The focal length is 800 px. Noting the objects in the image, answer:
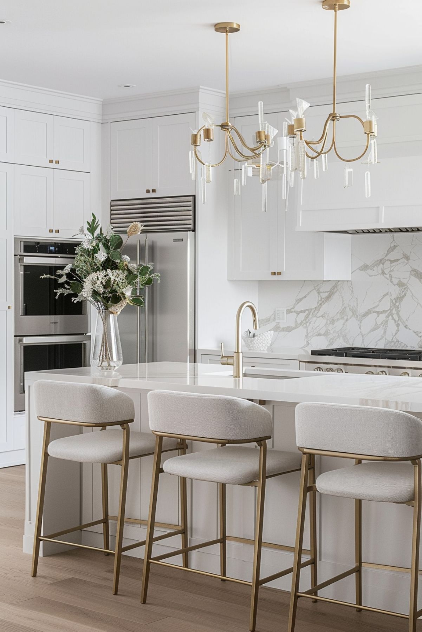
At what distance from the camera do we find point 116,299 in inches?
159

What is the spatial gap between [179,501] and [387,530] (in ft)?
3.37

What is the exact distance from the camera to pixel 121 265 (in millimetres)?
4051

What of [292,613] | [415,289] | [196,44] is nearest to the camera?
[292,613]

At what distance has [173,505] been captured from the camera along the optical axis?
12.4 feet

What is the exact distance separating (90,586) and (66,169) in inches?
142

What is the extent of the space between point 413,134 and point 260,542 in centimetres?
316

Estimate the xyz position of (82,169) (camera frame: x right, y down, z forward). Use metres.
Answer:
(-1.01, -1.15, 6.30)

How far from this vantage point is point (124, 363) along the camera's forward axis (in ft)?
20.5

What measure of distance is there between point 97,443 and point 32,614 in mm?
745

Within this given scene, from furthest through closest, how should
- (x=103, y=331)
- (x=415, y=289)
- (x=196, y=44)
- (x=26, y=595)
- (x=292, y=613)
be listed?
1. (x=415, y=289)
2. (x=196, y=44)
3. (x=103, y=331)
4. (x=26, y=595)
5. (x=292, y=613)

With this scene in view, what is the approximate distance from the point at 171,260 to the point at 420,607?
3.46m

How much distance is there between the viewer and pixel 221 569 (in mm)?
3541

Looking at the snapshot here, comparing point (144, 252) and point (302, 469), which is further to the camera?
point (144, 252)

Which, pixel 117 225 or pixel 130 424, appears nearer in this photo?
pixel 130 424

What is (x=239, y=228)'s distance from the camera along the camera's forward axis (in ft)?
20.2

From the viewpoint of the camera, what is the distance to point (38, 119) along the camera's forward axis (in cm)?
602

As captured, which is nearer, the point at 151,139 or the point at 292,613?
the point at 292,613

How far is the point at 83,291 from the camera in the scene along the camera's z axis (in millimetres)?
4031

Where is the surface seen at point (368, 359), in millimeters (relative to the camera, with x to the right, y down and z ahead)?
(1014, 278, 5168)

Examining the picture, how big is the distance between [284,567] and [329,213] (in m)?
2.78

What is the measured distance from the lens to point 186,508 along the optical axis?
3688 mm

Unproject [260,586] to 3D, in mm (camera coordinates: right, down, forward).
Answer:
(218, 1191, 3539)
